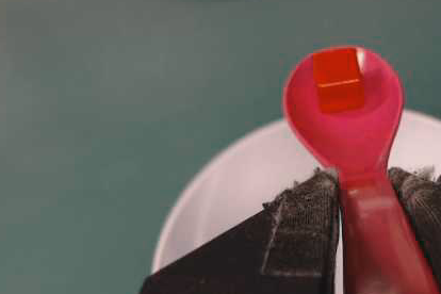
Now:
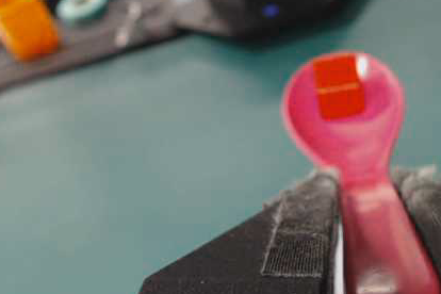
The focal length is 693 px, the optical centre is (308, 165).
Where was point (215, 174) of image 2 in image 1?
[153, 72]
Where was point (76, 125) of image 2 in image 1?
[1, 15]
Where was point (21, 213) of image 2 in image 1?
out of view
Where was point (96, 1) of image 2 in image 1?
out of view
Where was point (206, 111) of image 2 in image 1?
[145, 6]
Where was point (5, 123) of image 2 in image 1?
out of view
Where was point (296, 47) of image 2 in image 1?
out of view
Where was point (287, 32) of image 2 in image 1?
out of view
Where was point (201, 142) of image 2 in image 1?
[139, 38]
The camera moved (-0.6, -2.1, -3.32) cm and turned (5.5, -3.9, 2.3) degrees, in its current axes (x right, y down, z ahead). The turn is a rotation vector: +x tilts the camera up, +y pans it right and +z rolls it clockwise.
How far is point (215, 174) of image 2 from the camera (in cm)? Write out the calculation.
In image 1: (153, 72)
Lens distortion: small
Without the rotation = (153, 72) rotated by (-5.5, 3.9, -2.3) degrees = (201, 145)
Shift in y = 145 - 174 = -29 px
Pixels from centre = 145 - 165 = -20 px
Depth = (focal length × move down - pixels from centre × move ahead) / shift = (693 × (-2.1) - (-20) × (-3.32)) / (-29) = (-1455.3 - 66.4) / (-29) = -1521.7 / (-29) = 52.5 cm
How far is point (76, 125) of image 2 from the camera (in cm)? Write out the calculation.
In image 1: (1, 15)
Lens distortion: small
Without the rotation = (1, 15) rotated by (-5.5, 3.9, -2.3) degrees = (56, 97)
Shift in y = 97 - 125 = -28 px
Pixels from centre = 97 - 165 = -68 px
Depth = (focal length × move down - pixels from centre × move ahead) / shift = (693 × (-2.1) - (-68) × (-3.32)) / (-28) = (-1455.3 - 225.76) / (-28) = -1681.06 / (-28) = 60.0 cm
